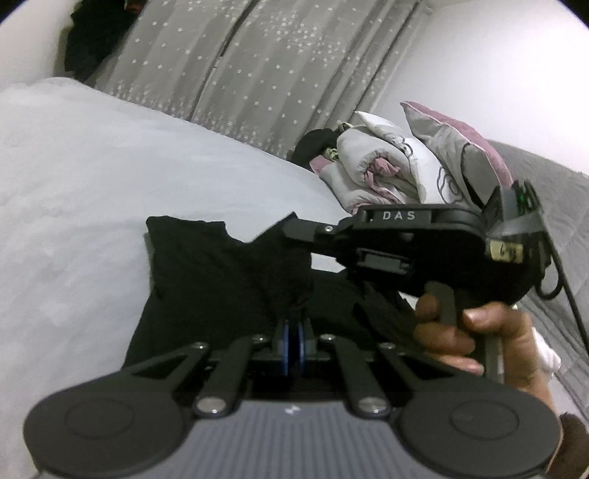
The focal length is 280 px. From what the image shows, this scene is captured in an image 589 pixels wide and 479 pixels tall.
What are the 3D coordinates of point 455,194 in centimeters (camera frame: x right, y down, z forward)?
(52.5, -21.4, 75.5)

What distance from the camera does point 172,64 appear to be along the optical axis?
62.04 inches

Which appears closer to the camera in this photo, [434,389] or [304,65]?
[434,389]

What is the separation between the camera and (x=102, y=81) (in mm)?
1444

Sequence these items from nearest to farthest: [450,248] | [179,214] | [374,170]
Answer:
[450,248] < [179,214] < [374,170]

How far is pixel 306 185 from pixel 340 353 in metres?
0.826

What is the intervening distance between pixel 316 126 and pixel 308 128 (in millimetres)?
68

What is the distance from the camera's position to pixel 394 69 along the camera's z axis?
1950 mm

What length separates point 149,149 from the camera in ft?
1.493

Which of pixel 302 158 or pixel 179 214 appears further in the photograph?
pixel 302 158

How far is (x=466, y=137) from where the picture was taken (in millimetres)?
650

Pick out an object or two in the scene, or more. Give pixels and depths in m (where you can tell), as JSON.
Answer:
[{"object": "white bedsheet", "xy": [73, 184], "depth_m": 0.228}, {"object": "black garment", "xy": [221, 265]}, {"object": "starred curtain", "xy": [257, 74], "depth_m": 1.783}]

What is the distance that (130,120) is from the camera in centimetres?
60.3

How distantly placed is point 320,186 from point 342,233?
0.888 meters

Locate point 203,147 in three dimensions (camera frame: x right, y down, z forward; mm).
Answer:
(-238, -305, 676)

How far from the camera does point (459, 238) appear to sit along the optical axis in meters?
0.139

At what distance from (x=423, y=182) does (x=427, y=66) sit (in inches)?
70.22

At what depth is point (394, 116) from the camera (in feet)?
6.228
